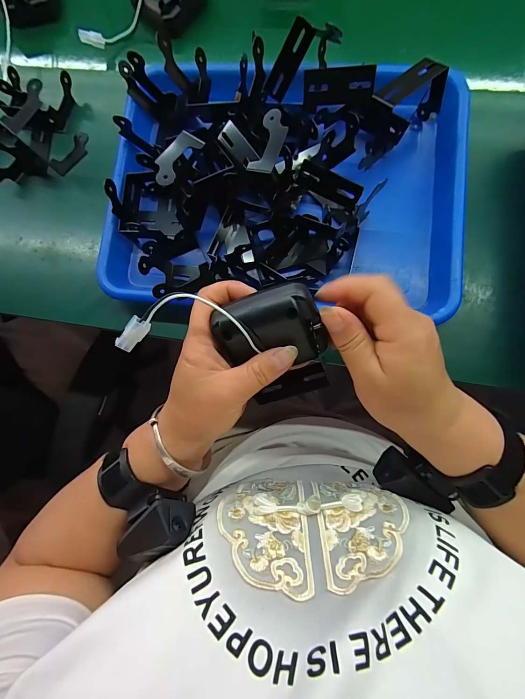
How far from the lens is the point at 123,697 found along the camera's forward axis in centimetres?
14.9

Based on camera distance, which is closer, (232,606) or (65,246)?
(232,606)

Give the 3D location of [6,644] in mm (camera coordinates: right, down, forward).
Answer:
(-150, 173, 189)

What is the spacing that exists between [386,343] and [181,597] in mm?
190

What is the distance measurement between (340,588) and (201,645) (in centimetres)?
8.0

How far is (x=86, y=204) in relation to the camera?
0.356 metres

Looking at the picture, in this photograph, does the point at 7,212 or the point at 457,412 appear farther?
the point at 7,212

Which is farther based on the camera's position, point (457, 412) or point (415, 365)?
point (457, 412)

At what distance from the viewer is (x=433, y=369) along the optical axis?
0.638 feet

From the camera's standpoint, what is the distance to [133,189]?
32.5 centimetres

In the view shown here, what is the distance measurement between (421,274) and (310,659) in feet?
0.962

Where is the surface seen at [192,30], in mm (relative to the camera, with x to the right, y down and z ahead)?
(-81, -370, 374)

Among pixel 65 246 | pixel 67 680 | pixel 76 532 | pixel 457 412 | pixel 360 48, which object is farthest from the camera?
pixel 360 48

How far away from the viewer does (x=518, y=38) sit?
463 mm

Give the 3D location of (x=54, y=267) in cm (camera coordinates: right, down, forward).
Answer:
(-22.1, -8.8, 34.2)

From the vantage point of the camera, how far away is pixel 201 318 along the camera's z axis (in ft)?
0.726

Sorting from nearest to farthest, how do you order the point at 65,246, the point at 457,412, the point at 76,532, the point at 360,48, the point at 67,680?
the point at 67,680 < the point at 457,412 < the point at 76,532 < the point at 65,246 < the point at 360,48

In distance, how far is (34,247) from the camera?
0.344 m

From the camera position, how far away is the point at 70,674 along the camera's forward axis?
0.156m

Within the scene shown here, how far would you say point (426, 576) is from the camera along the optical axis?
18.9cm

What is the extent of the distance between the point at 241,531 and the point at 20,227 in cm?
38.3

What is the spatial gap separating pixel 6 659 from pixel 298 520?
0.182 m

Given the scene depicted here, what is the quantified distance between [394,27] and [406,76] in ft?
1.360
